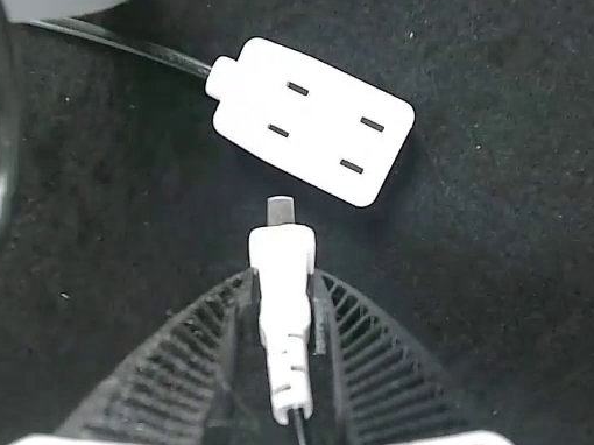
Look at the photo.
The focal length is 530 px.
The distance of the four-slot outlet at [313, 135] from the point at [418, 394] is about seven centimetres.
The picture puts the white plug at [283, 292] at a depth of twelve centimetres.
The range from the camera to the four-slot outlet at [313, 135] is thirteen centimetres.
